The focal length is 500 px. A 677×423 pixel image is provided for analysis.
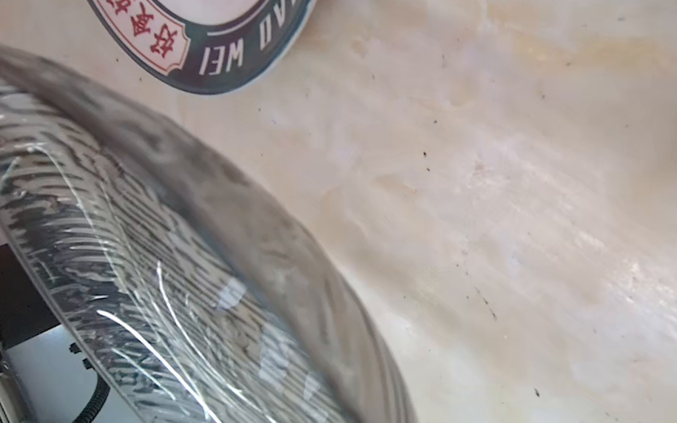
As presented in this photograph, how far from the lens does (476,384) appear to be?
18.3cm

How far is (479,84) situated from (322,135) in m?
0.071

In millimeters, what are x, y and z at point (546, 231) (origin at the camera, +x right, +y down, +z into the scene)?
(65, 6, 145)

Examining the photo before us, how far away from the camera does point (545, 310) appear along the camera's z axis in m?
0.153

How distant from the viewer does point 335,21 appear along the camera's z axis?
176mm

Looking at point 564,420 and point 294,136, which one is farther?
point 294,136

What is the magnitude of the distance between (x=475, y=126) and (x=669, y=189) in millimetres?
58

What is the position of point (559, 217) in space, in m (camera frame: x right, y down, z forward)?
(0.067, 0.002, 0.140)

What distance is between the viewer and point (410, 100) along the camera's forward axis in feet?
0.542

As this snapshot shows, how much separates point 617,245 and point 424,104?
73 millimetres

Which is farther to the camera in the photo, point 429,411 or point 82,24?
point 82,24

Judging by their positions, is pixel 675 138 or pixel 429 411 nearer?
pixel 675 138

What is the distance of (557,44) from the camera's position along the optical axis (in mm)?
126

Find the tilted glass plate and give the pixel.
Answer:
(181, 291)

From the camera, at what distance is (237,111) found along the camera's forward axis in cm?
23.0

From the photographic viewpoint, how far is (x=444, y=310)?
0.183m

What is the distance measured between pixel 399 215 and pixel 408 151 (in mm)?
24

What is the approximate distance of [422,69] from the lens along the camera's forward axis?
0.519ft
